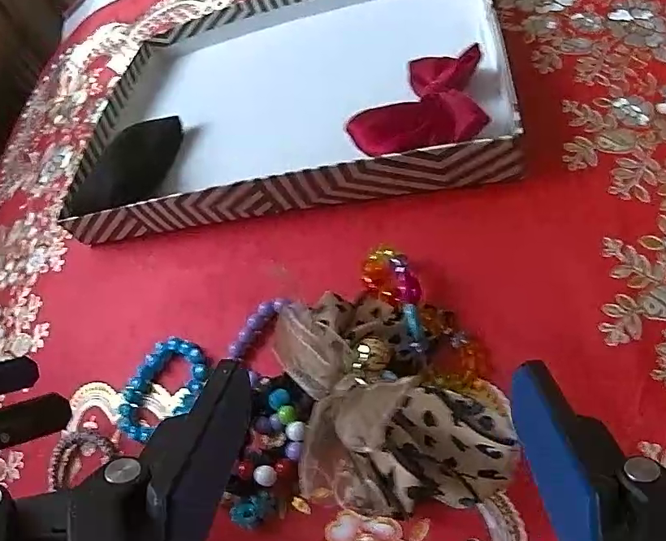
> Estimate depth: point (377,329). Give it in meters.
Looks like 0.225 meters.
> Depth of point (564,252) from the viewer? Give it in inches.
It's 9.2 inches away.
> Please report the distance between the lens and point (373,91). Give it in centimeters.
Roughly 33.5 centimeters.
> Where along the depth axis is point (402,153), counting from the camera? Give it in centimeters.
The camera is 24.9 centimeters from point (402,153).
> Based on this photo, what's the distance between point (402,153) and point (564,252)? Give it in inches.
Best guess: 3.8 inches.
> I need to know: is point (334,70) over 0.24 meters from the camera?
yes
